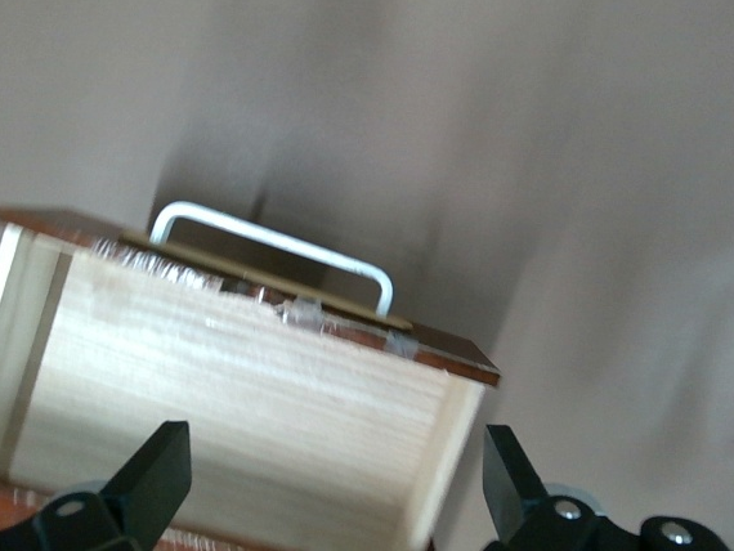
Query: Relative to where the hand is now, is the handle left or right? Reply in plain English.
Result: I'm going with left.
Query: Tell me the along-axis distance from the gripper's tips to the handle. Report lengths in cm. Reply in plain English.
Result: 22.6 cm ahead.
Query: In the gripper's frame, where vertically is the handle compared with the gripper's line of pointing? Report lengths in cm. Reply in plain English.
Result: 7.1 cm up in the wrist view.
